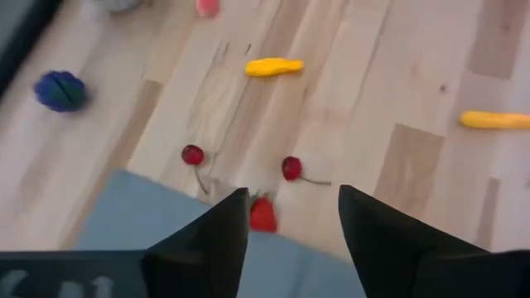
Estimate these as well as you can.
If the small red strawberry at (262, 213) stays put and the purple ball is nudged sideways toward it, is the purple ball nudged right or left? Right.
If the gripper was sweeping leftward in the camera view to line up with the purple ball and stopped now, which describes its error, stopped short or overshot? Stopped short.
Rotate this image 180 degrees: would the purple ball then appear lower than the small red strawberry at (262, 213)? Yes.
